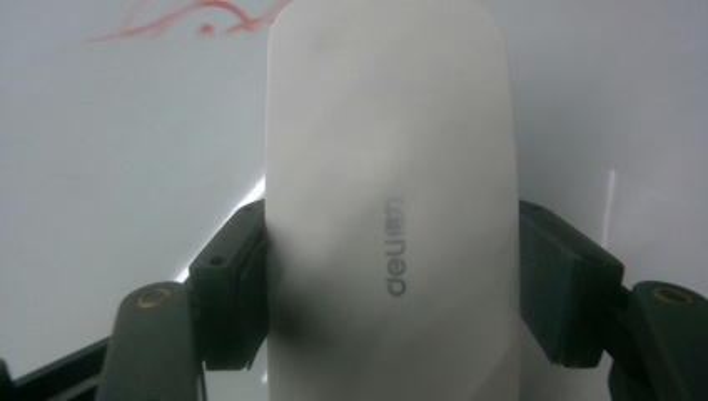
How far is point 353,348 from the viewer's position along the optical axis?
0.086 m

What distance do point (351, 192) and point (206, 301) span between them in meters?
0.040

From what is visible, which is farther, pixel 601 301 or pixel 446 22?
pixel 446 22

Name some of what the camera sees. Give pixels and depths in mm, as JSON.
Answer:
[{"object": "eraser", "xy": [388, 201], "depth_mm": 87}]

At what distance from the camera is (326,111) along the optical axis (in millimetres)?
89

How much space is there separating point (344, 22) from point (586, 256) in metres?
0.076

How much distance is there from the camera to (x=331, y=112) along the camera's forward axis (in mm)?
89

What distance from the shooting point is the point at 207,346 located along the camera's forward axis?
7.3 cm

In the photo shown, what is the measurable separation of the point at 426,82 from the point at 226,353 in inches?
3.03

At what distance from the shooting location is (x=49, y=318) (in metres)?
0.198

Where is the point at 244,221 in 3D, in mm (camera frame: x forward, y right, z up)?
(90, -27, -5)

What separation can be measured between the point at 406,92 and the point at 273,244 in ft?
0.163

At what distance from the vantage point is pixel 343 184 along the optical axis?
0.288ft

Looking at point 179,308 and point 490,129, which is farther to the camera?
point 490,129

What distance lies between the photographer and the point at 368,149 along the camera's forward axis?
8.8 centimetres

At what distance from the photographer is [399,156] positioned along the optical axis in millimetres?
88

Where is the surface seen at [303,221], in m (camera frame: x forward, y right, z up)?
(0.087, -0.012, -0.005)
